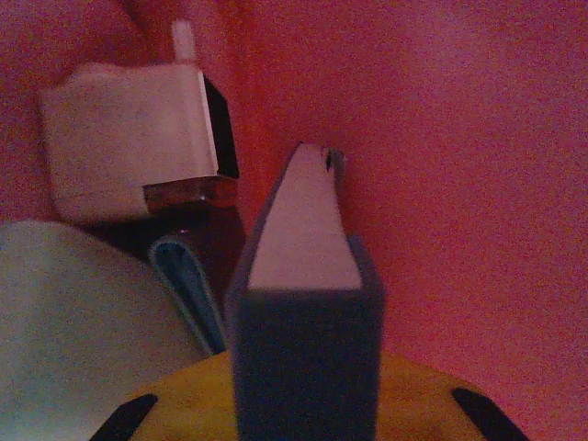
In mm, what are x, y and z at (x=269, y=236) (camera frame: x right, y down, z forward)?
(-5, 3, 59)

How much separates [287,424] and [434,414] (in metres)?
0.026

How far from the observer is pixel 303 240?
0.192ft

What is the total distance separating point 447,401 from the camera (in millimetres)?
60

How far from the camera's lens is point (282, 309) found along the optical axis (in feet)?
0.146

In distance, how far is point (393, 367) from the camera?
72 millimetres

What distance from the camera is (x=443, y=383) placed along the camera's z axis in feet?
0.216

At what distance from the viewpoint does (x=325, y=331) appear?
0.046 meters

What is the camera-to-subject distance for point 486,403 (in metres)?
0.058

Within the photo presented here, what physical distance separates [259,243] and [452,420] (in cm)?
4.1

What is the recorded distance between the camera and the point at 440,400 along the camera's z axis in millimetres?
60

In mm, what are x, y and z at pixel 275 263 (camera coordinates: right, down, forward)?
(-3, 6, 51)

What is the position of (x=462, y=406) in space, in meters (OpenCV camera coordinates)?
(0.027, 0.030, 0.058)

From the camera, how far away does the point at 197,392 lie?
0.067m
